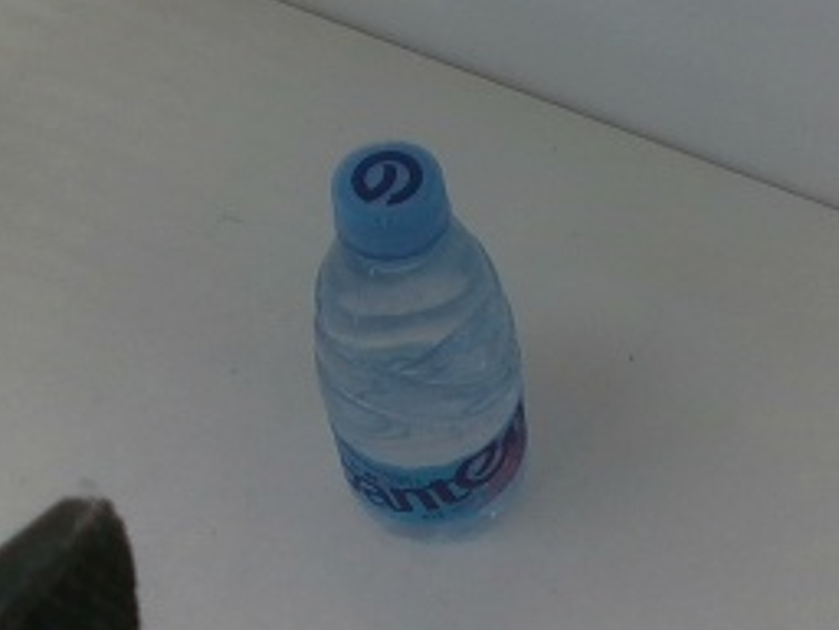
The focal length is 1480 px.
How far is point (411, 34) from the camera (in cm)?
66.1
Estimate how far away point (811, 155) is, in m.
0.595
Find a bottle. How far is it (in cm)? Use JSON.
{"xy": [414, 313], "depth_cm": 42.9}
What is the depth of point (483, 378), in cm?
45.7
